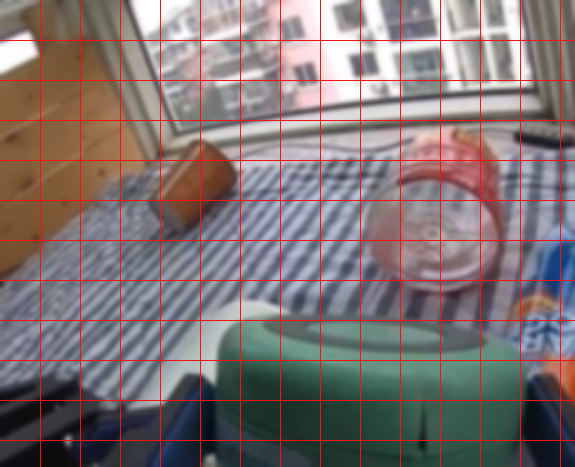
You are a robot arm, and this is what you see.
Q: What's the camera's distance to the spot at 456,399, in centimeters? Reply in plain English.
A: Maybe 8.2 cm.
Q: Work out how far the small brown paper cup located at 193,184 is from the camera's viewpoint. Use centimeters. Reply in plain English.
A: That's 51.4 cm.
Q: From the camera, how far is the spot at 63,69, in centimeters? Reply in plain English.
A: It's roughly 72.9 cm from the lens.
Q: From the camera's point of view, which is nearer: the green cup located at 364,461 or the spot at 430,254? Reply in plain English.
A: The green cup located at 364,461 is closest.
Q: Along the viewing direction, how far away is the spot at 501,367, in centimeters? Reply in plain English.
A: I'd say 9.3 cm.
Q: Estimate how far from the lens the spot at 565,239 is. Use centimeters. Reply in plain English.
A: Close to 20.7 cm.
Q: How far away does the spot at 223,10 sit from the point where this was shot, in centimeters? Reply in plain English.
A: The spot at 223,10 sits about 70.7 cm away.
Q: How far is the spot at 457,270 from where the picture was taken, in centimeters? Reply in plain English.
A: Estimated at 29.0 cm.
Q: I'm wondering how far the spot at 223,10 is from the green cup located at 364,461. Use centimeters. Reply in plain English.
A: Somewhere around 74.7 cm.
